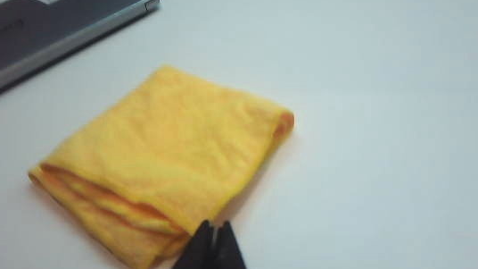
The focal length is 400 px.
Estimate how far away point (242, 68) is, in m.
0.401
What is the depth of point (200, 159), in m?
0.288
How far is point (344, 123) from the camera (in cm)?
31.6
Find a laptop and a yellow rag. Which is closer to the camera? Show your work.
Laptop: at (20, 36), depth ~ 49.3 cm
Yellow rag: at (153, 168), depth ~ 27.8 cm
Depths: 27.8 < 49.3
Closer: yellow rag
